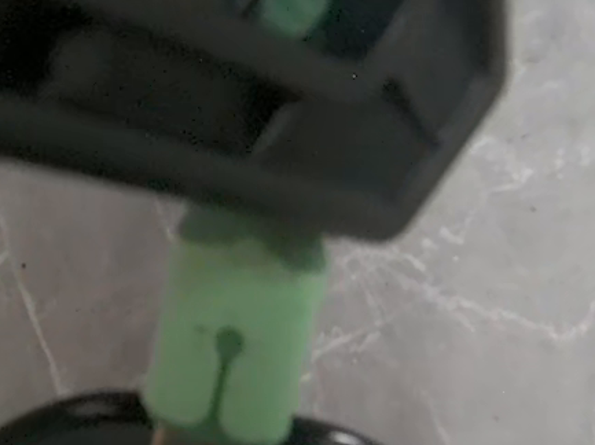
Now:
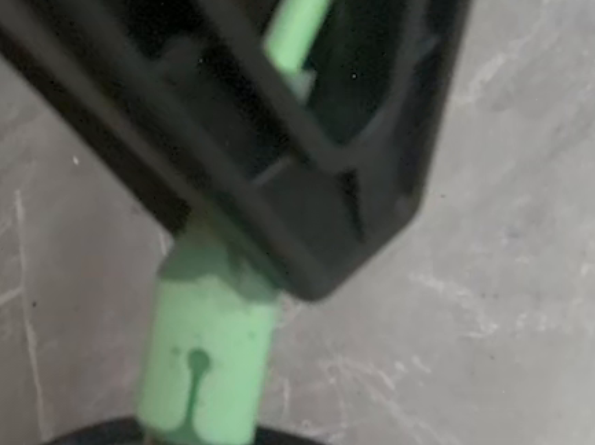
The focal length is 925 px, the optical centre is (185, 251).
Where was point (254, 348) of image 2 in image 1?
moved
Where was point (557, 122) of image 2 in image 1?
out of view
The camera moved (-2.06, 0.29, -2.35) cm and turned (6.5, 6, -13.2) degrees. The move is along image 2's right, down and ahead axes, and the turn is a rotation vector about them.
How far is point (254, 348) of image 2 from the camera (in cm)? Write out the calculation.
Same point in image 1: it moved, so can't triangulate
Depth by eye: about 8.0 cm
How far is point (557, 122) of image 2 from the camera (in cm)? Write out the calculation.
Same point in image 1: out of view, so can't triangulate
Depth by eye: about 17.9 cm
